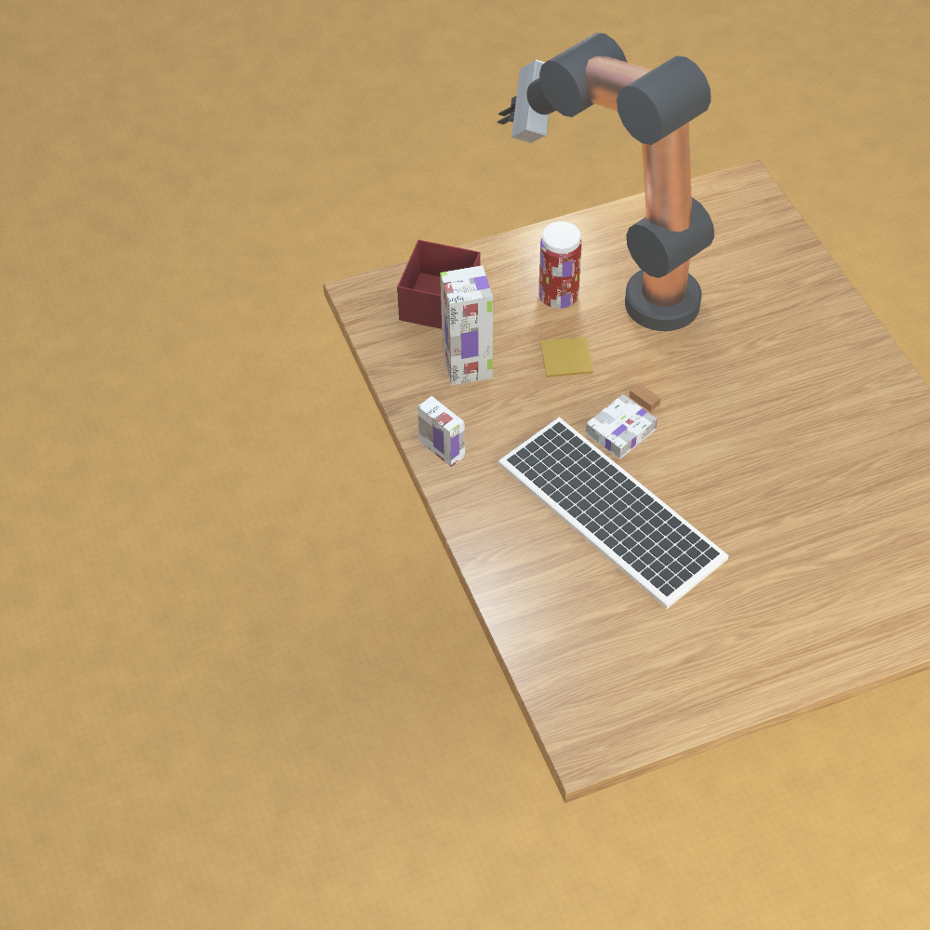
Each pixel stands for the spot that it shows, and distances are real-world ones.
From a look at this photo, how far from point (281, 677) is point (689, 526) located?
3.030 ft

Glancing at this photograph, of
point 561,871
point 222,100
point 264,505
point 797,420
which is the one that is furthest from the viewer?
point 222,100

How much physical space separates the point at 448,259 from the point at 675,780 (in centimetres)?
98.3

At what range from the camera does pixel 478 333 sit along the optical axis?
2.61 m

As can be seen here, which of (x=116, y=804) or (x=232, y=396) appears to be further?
(x=232, y=396)

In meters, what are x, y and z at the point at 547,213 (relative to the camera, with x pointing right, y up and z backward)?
(0.186, 0.569, -3.807)

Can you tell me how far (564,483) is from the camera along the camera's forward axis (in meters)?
2.55

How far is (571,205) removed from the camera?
3.82 meters

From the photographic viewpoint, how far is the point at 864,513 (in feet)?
8.30

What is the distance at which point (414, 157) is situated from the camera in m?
3.93

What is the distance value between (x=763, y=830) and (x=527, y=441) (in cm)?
82.1

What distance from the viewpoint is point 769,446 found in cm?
261.1

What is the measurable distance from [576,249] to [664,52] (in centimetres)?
163.0

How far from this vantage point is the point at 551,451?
2590 mm

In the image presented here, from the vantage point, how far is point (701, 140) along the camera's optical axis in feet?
12.96

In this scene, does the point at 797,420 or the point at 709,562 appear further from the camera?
the point at 797,420

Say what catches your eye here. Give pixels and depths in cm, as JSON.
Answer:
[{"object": "tile", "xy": [566, 356], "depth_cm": 272.5}, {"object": "block", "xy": [644, 397], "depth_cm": 265.4}]

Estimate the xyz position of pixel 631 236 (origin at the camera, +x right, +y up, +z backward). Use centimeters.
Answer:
(26.3, 36.1, -266.6)
